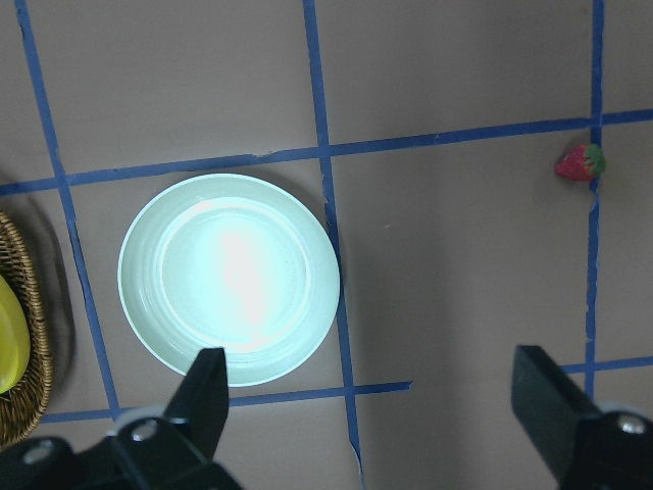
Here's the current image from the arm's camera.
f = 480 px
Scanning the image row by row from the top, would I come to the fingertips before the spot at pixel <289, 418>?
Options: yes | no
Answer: yes
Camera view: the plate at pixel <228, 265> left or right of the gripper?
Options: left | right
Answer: left
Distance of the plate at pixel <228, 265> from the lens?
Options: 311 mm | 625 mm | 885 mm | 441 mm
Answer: 441 mm
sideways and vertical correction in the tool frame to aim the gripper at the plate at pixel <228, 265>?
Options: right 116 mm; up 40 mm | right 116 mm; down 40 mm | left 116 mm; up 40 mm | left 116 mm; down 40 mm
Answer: left 116 mm; down 40 mm
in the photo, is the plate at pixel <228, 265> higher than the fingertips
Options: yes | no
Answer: yes
